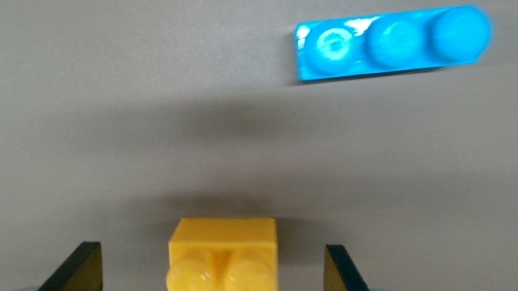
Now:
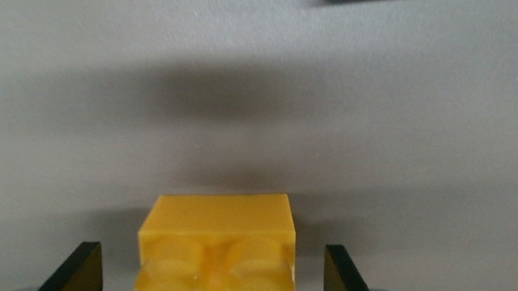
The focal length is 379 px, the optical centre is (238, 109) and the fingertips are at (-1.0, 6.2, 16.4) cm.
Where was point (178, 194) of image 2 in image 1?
[195, 217]
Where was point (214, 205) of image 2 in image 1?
[221, 226]
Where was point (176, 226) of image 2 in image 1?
[194, 239]
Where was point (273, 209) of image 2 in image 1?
[262, 228]
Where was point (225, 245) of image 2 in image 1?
[227, 252]
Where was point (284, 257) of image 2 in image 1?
[269, 261]
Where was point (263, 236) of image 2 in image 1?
[254, 246]
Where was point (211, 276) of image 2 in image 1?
[218, 274]
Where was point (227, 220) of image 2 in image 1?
[230, 236]
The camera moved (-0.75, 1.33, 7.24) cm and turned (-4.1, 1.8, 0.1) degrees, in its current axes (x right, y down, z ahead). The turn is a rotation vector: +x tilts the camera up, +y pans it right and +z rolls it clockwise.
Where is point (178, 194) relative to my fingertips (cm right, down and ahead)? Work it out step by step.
Same point in image 1: (195, 217)
Lens distortion: small
Corrected for the turn = (195, 217) rotated by (4.1, -1.8, -0.1) degrees = (184, 189)
Parallax in x = 184 - 178 = 6 px, too small to triangulate
Depth ~ 18.4 cm
Right of the camera = (x - centre x) * depth / focal length = (178 - 238) * 18.4 / 379 = -2.9 cm
Down from the camera = (y - centre y) * depth / focal length = (194 - 109) * 18.4 / 379 = 4.1 cm
Offset = (right, down, depth) - fingertips = (-2.9, 4.1, 18.4) - (-1.0, 6.2, 16.4) = (-1.9, -2.1, 2.0) cm
Between the fingers? no
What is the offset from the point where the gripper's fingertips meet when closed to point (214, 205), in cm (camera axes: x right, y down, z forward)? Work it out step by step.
Same point in image 1: (221, 226)
Lens distortion: small
Corrected for the turn = (221, 226) rotated by (4.1, -1.8, -0.1) degrees = (210, 197)
Parallax in y = 197 - 205 = -8 px, too small to triangulate
Depth ~ 17.5 cm
Right of the camera = (x - centre x) * depth / focal length = (214 - 238) * 17.5 / 379 = -1.1 cm
Down from the camera = (y - centre y) * depth / focal length = (205 - 109) * 17.5 / 379 = 4.4 cm
Offset = (right, down, depth) - fingertips = (-1.1, 4.4, 17.5) - (-1.0, 6.2, 16.4) = (-0.1, -1.8, 1.1) cm
Between the fingers? maybe
